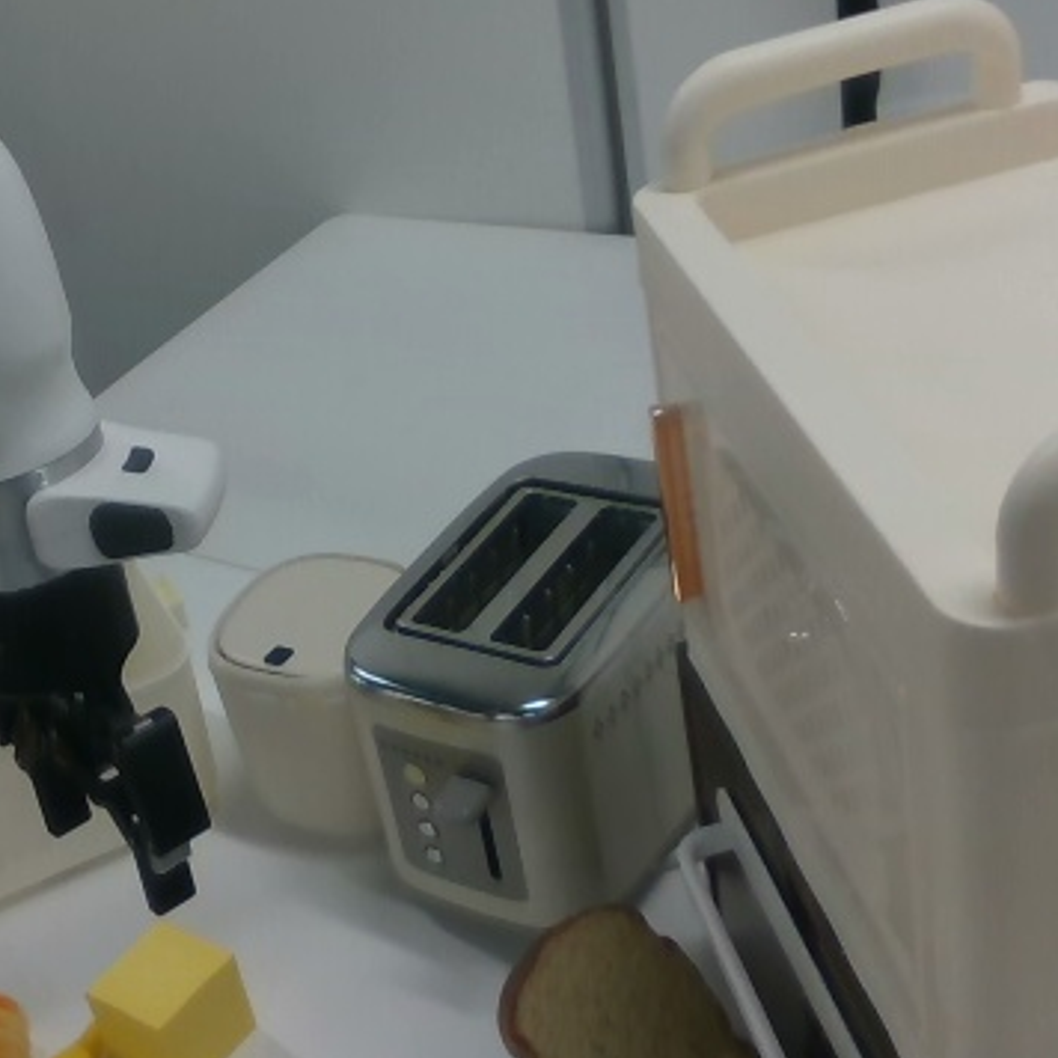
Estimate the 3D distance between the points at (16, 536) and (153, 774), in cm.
11.7
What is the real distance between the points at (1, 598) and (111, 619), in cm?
4.7
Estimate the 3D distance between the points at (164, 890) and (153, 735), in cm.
8.3
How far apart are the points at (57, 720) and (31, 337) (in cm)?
17.8
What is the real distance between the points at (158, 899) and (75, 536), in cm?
17.8
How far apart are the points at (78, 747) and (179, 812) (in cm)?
5.2
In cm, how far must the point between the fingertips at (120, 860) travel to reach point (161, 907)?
5.0
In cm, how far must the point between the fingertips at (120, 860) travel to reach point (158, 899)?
5.1
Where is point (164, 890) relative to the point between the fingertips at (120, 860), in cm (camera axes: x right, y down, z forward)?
2.4, 0.4, -5.1
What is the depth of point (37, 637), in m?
0.735
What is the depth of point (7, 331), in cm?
67.7
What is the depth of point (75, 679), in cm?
74.7
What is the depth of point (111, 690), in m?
0.758
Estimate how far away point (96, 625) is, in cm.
74.6
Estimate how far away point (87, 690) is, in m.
0.752
